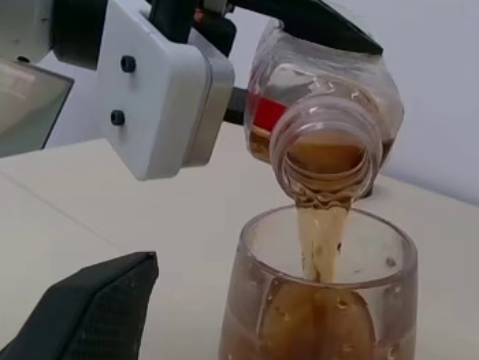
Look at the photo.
Q: 1 inch wide hole, the bottle near (316, 121) pass or not
A: No.
